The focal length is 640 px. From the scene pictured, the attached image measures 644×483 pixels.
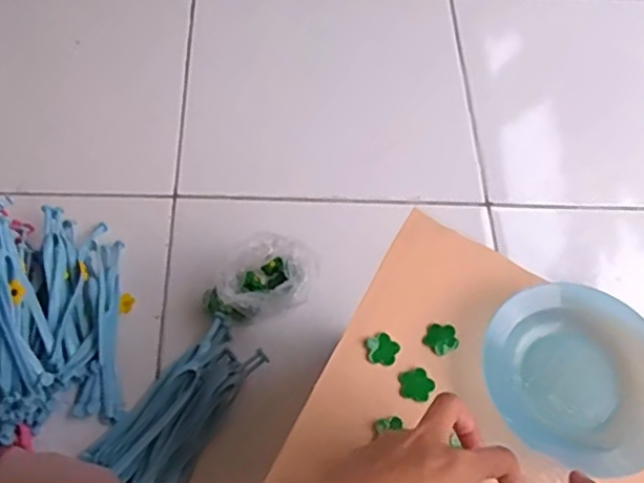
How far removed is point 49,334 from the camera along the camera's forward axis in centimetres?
64.0

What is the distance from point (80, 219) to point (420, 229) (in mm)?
448

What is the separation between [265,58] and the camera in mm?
1032

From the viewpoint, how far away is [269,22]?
1011 mm

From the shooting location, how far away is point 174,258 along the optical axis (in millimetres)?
782

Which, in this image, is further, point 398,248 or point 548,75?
point 548,75

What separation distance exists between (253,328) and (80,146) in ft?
1.595

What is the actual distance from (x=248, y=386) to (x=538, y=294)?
1.075 feet

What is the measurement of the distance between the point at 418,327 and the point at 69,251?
0.422 m

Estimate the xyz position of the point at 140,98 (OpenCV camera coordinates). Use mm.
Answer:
(-285, -225, 989)

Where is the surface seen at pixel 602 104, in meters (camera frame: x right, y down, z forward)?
(0.422, -0.207, 0.996)

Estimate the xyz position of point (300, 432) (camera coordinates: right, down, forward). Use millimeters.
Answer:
(-14, 127, 426)

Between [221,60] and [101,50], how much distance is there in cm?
18.3

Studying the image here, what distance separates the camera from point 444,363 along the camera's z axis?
1.508 feet

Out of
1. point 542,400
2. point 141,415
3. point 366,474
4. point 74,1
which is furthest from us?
point 74,1

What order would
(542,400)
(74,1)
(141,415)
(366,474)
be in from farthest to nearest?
(74,1) → (141,415) → (542,400) → (366,474)

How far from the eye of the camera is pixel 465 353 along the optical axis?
46.4 centimetres

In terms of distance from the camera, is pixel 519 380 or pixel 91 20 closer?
pixel 519 380

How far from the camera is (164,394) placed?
63.9cm

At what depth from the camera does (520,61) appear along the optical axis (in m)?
1.001

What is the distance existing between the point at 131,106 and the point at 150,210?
11.07 inches

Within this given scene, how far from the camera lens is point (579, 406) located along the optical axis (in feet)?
1.459

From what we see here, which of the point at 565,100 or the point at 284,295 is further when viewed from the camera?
the point at 565,100
